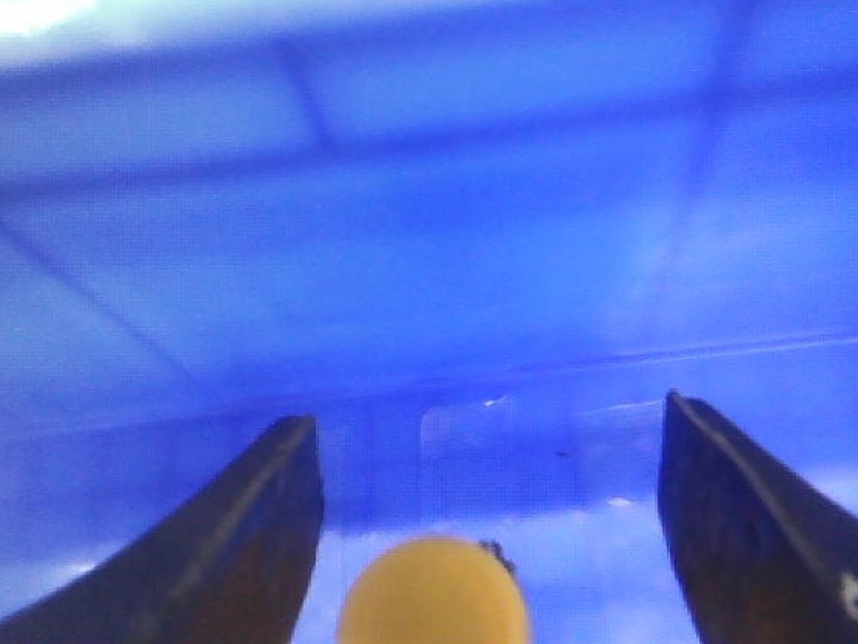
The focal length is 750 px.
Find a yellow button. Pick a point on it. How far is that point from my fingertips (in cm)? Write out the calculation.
Where the fingertips would meet: pixel (489, 462), depth ≈ 11.7 cm
Yellow button: pixel (436, 589), depth ≈ 16.5 cm
Ahead = object depth − fingertip depth = 16.5 − 11.7 = 4.8 cm
Right of the fingertips ≈ -1.1 cm
Down from the fingertips ≈ 4.0 cm
Straight-line distance = √(ahead² + right² + down²) = √(4.8² + (-1.1)² + 4.0²) = 6.3 cm
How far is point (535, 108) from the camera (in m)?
0.137
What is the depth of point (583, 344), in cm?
22.4
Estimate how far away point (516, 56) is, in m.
0.127
